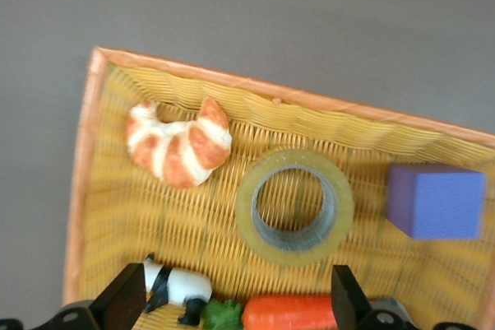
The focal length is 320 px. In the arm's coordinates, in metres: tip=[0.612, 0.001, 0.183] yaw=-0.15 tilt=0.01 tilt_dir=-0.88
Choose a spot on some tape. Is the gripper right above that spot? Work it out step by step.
Tape: at (306, 246)
Where the gripper would land: (246, 216)
Offset right in the image ≈ 0.057 m
Offset up in the image ≈ -0.033 m
Image right, in the arm's axes = (cos(yaw), sin(yaw)) = (cos(-0.15), sin(-0.15)) = (0.989, -0.149)
Image up, in the arm's axes = (-sin(yaw), cos(yaw)) = (0.149, 0.989)
Move = offset right × image right + offset up × image up = 0.057 × (0.989, -0.149) + (-0.033) × (0.149, 0.989) = (0.051, -0.041) m
Goal = tip + move = (0.612, 0.001) + (0.051, -0.041) = (0.663, -0.040) m
Distance to move = √(0.051² + (-0.041)²) = 0.065 m
Lined up (within 0.02 m)? 0.065 ≥ 0.02, so no
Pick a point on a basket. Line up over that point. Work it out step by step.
Basket: at (127, 216)
Where the gripper would land: (246, 216)
Offset right in the image ≈ -0.131 m
Offset up in the image ≈ -0.009 m
Image right, in the arm's axes = (cos(yaw), sin(yaw)) = (cos(-0.15), sin(-0.15)) = (0.989, -0.149)
Image up, in the arm's axes = (-sin(yaw), cos(yaw)) = (0.149, 0.989)
Move = offset right × image right + offset up × image up = -0.131 × (0.989, -0.149) + (-0.009) × (0.149, 0.989) = (-0.131, 0.011) m
Goal = tip + move = (0.612, 0.001) + (-0.131, 0.011) = (0.481, 0.012) m
Distance to move = √((-0.131)² + 0.011²) = 0.131 m
Lined up already (within 0.02 m)? 0.131 ≥ 0.02, so no
